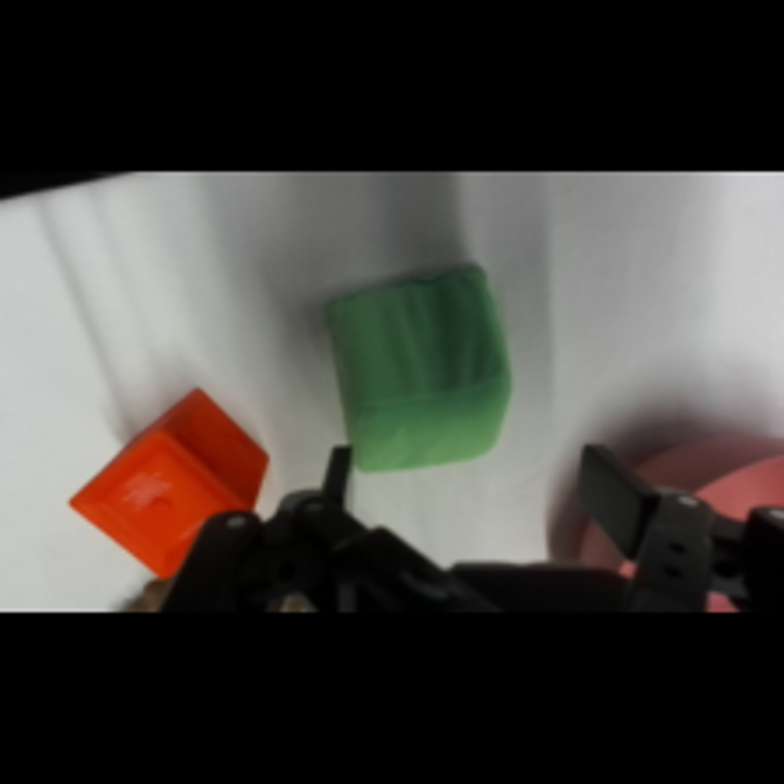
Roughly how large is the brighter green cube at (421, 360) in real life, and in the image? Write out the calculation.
Actual span ≈ 9.2 cm
Endpoints: (406, 283), (442, 465)
Span in the image = √((442 - 406)² + (465 - 283)²) = 186 px
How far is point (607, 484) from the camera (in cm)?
13.2
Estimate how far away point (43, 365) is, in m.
0.21
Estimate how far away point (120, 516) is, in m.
0.18
